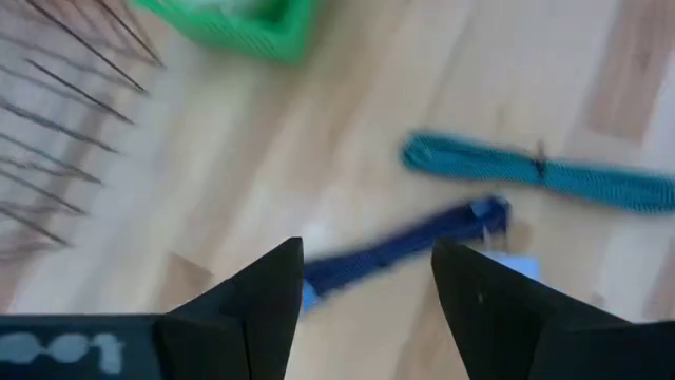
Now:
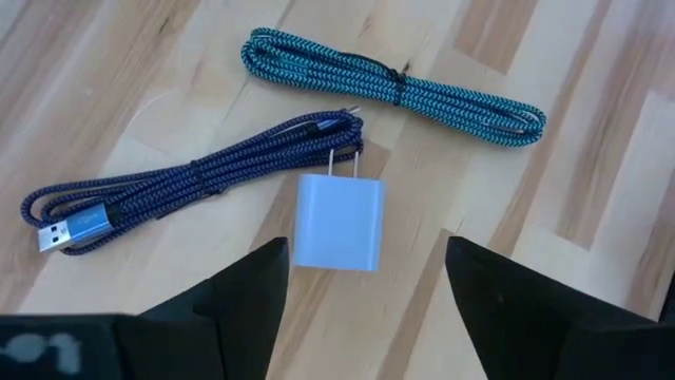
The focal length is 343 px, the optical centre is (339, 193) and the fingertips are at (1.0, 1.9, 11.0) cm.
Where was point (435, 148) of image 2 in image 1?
[576, 219]
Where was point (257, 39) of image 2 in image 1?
[416, 143]
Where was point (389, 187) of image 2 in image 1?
[537, 257]
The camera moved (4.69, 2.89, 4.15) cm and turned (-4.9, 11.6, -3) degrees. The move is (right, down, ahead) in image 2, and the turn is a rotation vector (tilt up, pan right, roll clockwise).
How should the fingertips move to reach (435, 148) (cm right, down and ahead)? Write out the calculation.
In image 1: (576, 219)
Lens distortion: small
With the camera's turn undone = (576, 219) rotated by (4.9, -11.6, 3) degrees = (484, 198)
Disparity in y = 198 − 148 = 50 px
Pixels from centre = 198 − 193 = 5 px
Depth = (focal length × move down − pixels from centre × move ahead) ÷ disparity = (343 × 2.89 − 5 × 4.15) ÷ 50 = (991.27 − 20.75) ÷ 50 = 970.52 ÷ 50 = 19.4 cm
Right of the camera = (x − centre x) × depth ÷ focal length = (435 − 339) × 19.4 ÷ 343 = 5.4 cm
Down from the camera = (y − centre y) × depth ÷ focal length = (148 − 193) × 19.4 ÷ 343 = -2.5 cm
Offset = (right, down, depth) − fingertips = (5.4, -2.5, 19.4) − (1.0, 1.9, 11.0) = (4.4, -4.4, 8.4) cm
Between the fingers? no
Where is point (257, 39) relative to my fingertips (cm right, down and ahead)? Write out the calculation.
In image 1: (416, 143)
Lens distortion: small
With the camera's turn undone = (416, 143) rotated by (4.9, -11.6, 3) degrees = (349, 116)
Disparity in x = 349 − 257 = 92 px
Pixels from centre = 349 − 339 = 10 px
Depth = (focal length × move right − pixels from centre × move ahead) ÷ disparity = (343 × 4.69 − 10 × 4.15) ÷ 92 = (1608.67 − 41.5) ÷ 92 = 1567.17 ÷ 92 = 17.0 cm
Right of the camera = (x − centre x) × depth ÷ focal length = (257 − 339) × 17.0 ÷ 343 = -4.1 cm
Down from the camera = (y − centre y) × depth ÷ focal length = (39 − 193) × 17.0 ÷ 343 = -7.6 cm
Offset = (right, down, depth) − fingertips = (-4.1, -7.6, 17.0) − (1.0, 1.9, 11.0) = (-5.1, -9.5, 6.0) cm
Between the fingers? no
